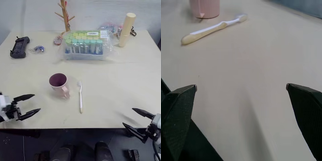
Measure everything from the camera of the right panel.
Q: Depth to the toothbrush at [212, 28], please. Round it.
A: about 0.28 m
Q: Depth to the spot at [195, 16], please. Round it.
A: about 0.34 m
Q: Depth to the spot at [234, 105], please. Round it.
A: about 0.16 m
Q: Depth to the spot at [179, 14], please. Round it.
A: about 0.35 m
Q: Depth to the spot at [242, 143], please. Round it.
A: about 0.13 m
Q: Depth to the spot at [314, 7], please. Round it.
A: about 0.38 m
